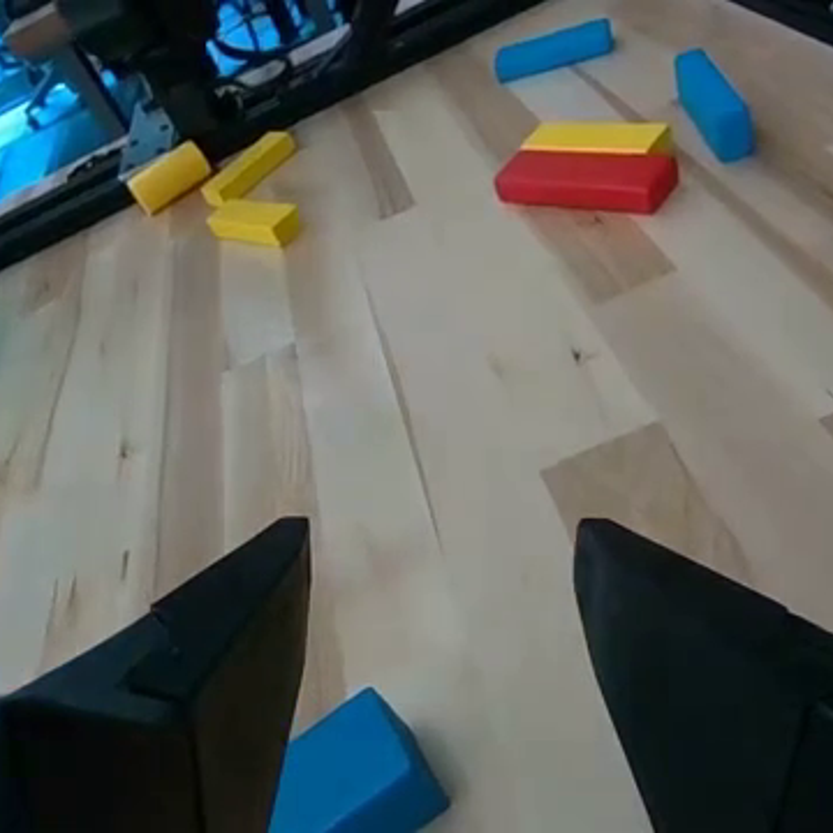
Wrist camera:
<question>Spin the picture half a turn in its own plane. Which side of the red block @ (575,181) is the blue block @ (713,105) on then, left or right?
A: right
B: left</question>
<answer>B: left</answer>
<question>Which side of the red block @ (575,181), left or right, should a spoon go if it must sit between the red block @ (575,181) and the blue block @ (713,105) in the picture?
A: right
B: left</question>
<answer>A: right</answer>
